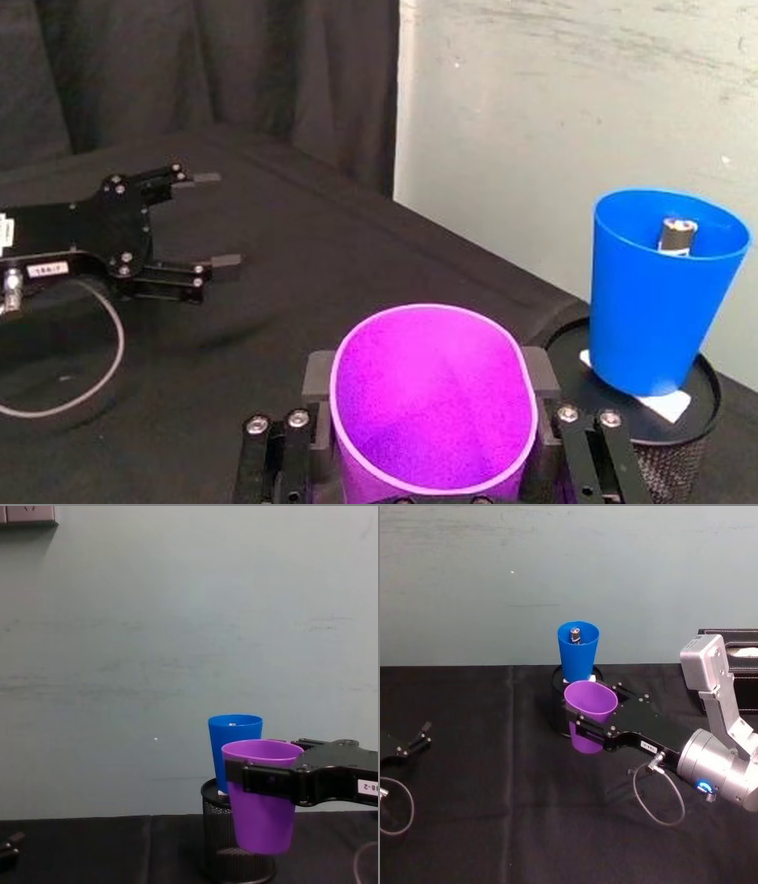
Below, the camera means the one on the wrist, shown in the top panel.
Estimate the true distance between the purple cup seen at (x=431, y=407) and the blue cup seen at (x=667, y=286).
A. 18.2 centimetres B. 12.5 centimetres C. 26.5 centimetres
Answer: B
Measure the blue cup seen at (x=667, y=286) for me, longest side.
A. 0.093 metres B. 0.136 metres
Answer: A
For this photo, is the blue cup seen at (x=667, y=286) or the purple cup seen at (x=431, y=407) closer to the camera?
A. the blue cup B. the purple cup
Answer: B
